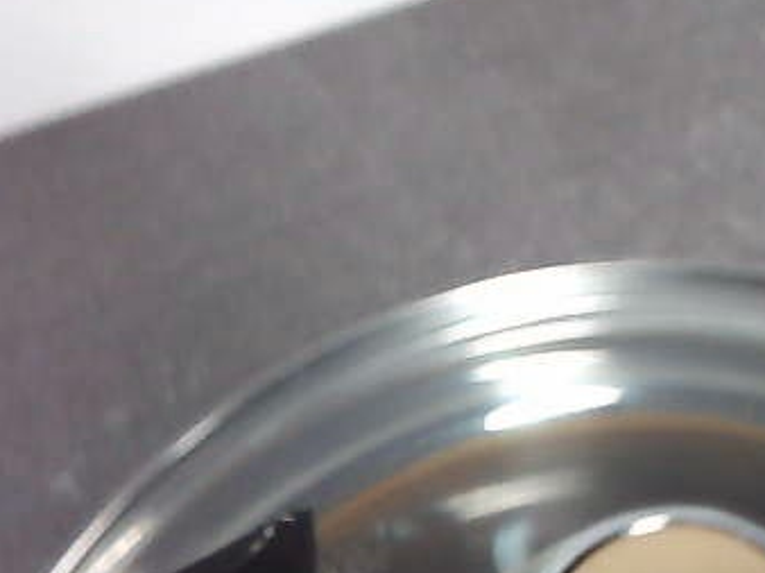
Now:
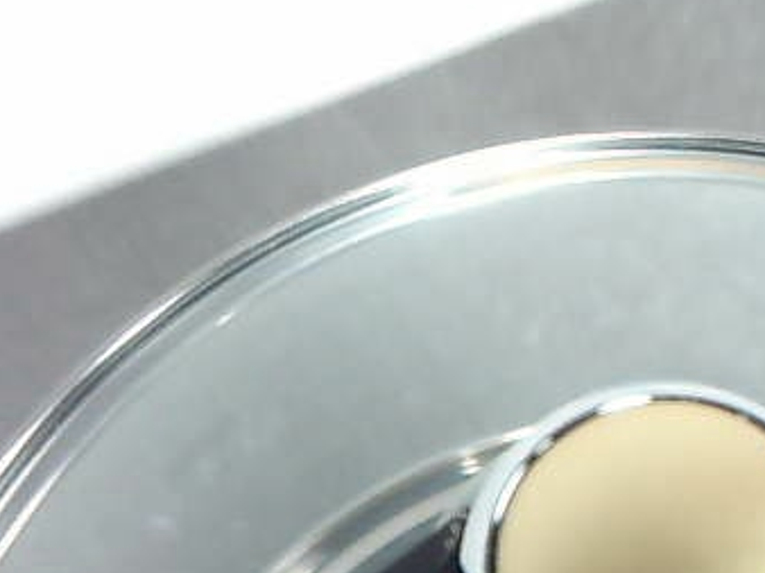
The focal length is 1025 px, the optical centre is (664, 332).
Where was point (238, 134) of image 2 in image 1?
[174, 80]
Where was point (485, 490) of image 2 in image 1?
moved
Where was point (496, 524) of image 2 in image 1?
moved
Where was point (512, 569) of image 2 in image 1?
moved
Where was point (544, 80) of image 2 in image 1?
[513, 30]
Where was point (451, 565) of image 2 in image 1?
on the gripper
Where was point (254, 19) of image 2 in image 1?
out of view
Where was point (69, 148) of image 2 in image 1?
out of view
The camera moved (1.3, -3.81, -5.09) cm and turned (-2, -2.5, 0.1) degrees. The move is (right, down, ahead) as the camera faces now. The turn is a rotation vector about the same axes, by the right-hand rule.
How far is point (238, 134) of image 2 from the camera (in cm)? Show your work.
In image 1: (174, 80)
Lens distortion: small
With the camera's turn undone = (174, 80) rotated by (2, 2.5, -0.1) degrees = (223, 48)
Shift in y = 48 - 134 = -86 px
Pixels from centre = 48 - 332 = -284 px
Depth = (focal length * move down - pixels from centre * move ahead) / shift = (1025 * (-3.81) - (-284) * (-5.09)) / (-86) = (-3905.25 - 1445.56) / (-86) = -5350.81 / (-86) = 62.2 cm
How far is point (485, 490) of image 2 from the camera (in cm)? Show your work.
In image 1: it moved, so can't triangulate
Depth ~ 10.7 cm
